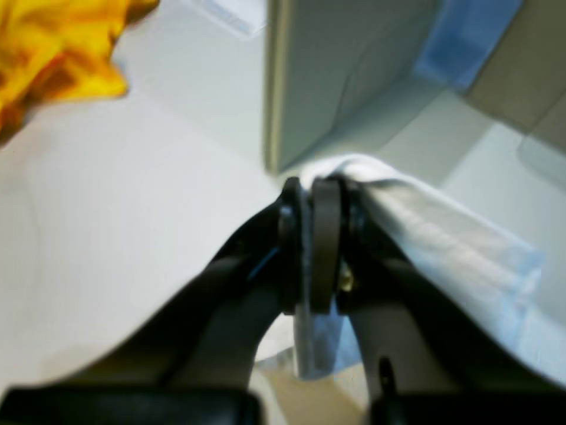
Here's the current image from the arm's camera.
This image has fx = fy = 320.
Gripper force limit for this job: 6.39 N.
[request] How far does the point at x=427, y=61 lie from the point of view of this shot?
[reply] Approx. 46.0 cm.
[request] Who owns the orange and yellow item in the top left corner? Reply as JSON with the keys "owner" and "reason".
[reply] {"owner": null, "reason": "The photo can't show who owns it."}
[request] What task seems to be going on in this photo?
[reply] A gripper seems to be picking up or moving a pale, soft piece of fabric.
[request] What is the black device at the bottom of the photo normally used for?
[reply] Grasping and moving things
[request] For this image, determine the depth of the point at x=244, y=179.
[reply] Approx. 35.5 cm.
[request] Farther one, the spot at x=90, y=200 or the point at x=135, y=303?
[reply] The spot at x=90, y=200.
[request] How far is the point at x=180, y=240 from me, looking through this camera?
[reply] Approx. 31.5 cm.
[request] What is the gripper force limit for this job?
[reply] 6.39 N
